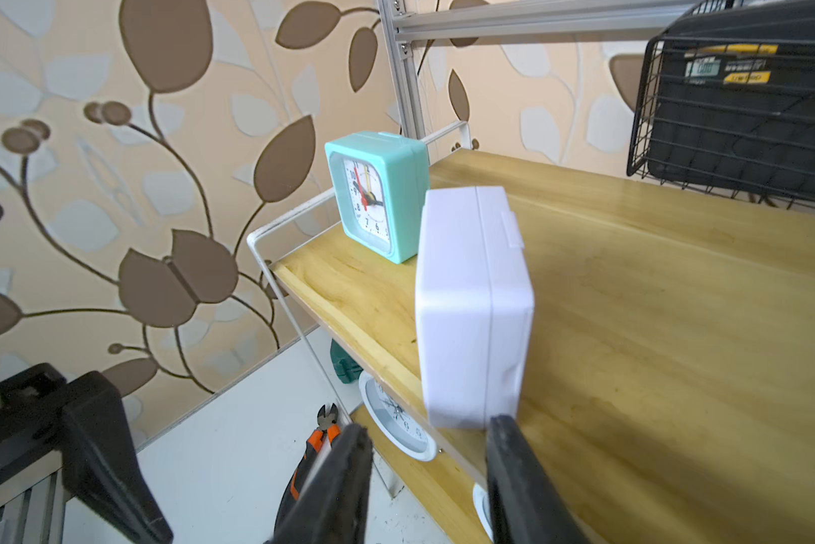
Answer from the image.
Q1. If air were blown at the black case near (766, 109) from the outside inward toward the photo's middle, which way would the black case near (766, 109) be pushed, left or right?
A1. left

Q2. Which image direction, right or left, takes a centred tool away from the black case near (766, 109)?
A2. left

